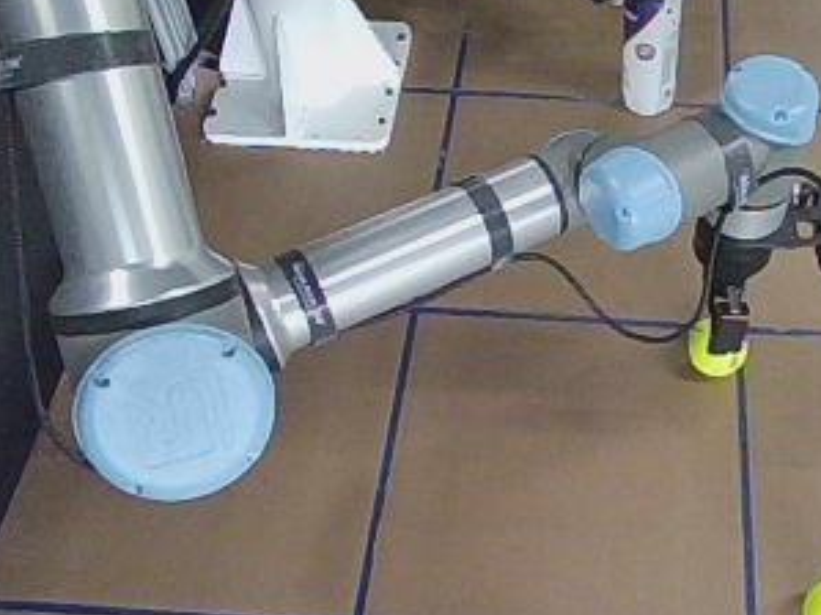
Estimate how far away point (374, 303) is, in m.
0.825
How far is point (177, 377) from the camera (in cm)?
60.7
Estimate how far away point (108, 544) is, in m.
1.074
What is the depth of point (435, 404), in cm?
117.3
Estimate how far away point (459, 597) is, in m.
1.040
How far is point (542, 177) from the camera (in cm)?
86.2
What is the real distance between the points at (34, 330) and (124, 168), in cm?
12.3
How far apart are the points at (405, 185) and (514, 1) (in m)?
0.424
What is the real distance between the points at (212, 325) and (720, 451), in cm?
66.9
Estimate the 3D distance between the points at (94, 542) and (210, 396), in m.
0.560
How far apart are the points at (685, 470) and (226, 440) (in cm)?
61.0
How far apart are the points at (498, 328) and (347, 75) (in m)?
0.462
